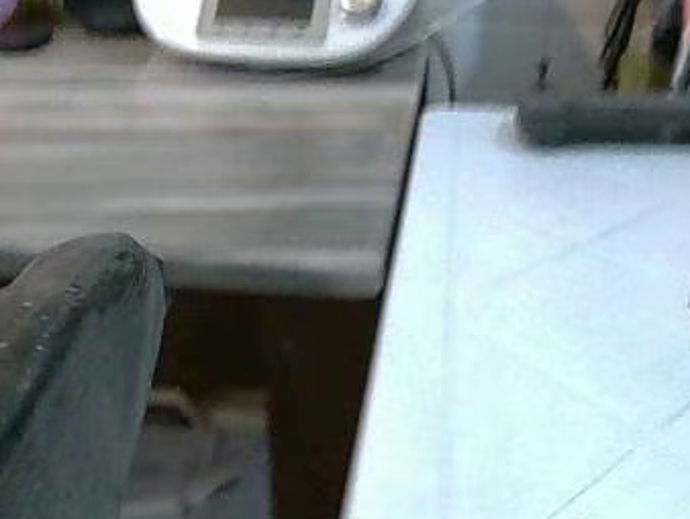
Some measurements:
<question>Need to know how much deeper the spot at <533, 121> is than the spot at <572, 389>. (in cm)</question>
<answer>~26.3 cm</answer>
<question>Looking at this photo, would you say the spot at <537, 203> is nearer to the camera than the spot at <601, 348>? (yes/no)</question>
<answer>no</answer>
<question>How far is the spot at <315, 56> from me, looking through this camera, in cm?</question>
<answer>~72.1 cm</answer>
